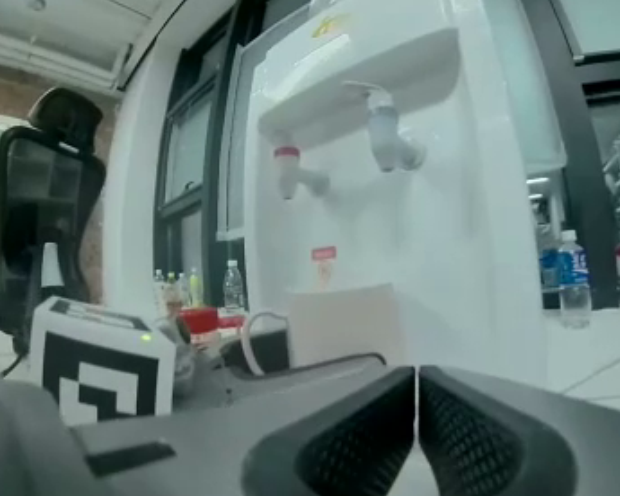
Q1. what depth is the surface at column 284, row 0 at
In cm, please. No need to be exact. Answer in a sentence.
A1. It's about 156 cm away.

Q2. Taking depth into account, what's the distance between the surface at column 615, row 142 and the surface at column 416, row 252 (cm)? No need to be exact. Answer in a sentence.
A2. My estimate is 87 cm.

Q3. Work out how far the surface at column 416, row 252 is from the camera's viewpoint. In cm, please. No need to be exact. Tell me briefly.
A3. Estimated at 21 cm.

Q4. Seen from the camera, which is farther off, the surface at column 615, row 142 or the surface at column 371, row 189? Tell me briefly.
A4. Farther: the surface at column 615, row 142

